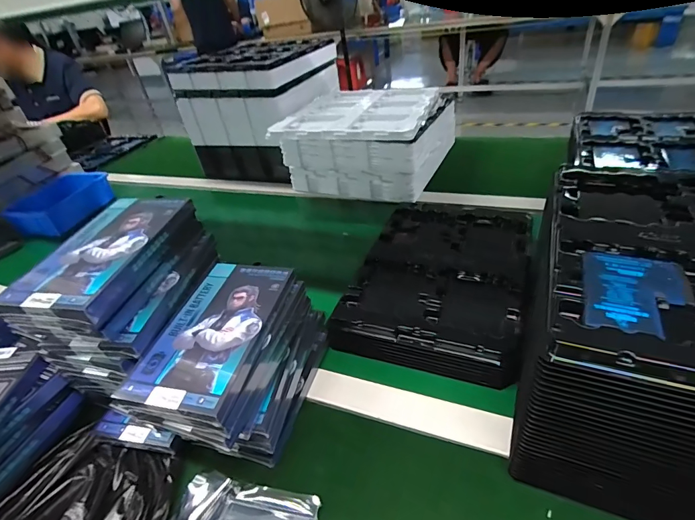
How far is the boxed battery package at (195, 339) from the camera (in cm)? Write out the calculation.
Endpoints: (280, 268), (161, 419)
True span: about 17.8 cm
Apparent span = sqrt((280 - 161)^2 + (419 - 268)^2) = 192 px
Focal length: about 390 px
Distance = focal length * true span / apparent span = 390 * 17.8 / 192 = 36.2 cm
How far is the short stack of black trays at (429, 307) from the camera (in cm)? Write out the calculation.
Endpoints: (330, 316), (524, 316)
True span: about 26.8 cm
Apparent span = 524 - 330 = 194 px
Distance = focal length * true span / apparent span = 390 * 26.8 / 194 = 53.9 cm
